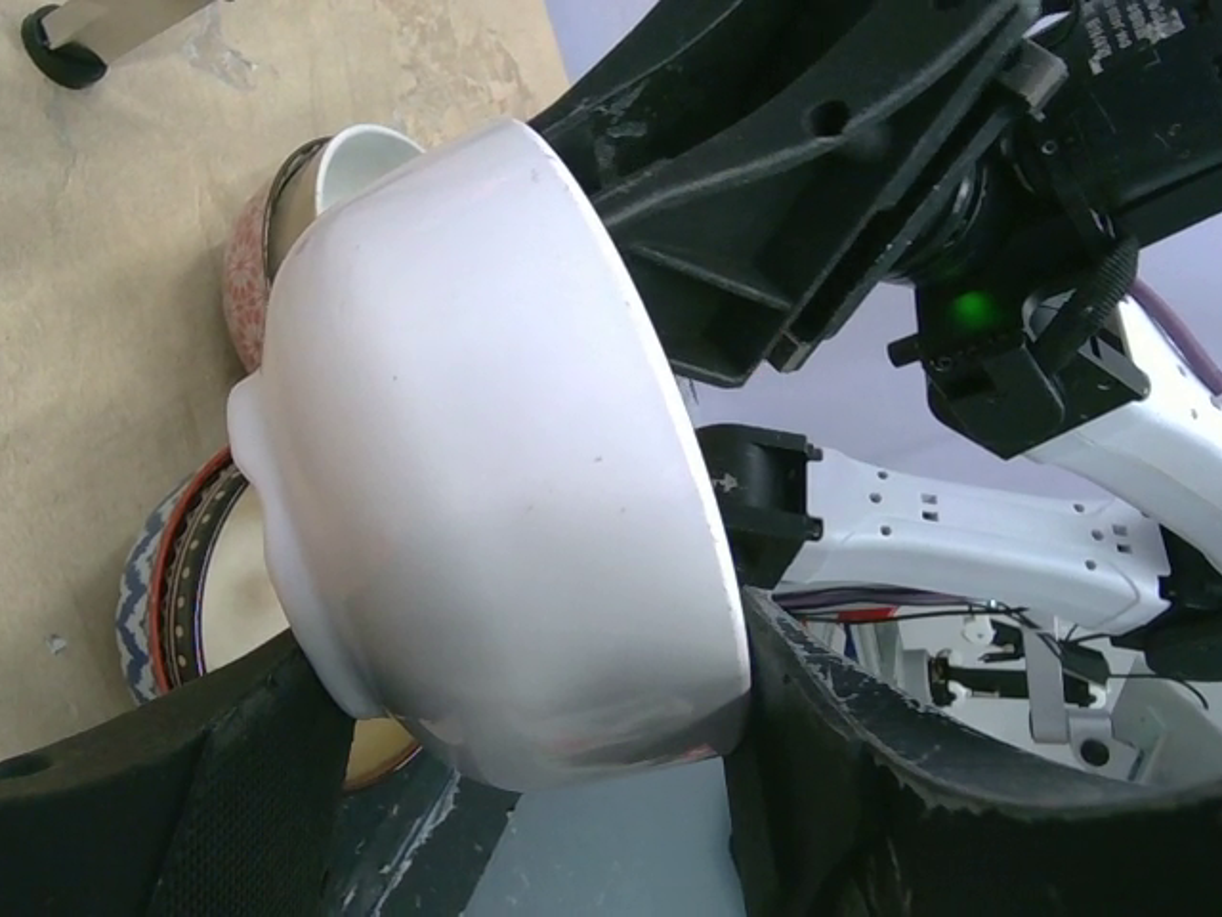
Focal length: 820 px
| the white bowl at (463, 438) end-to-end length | 0.08 m |
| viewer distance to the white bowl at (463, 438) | 0.09 m |
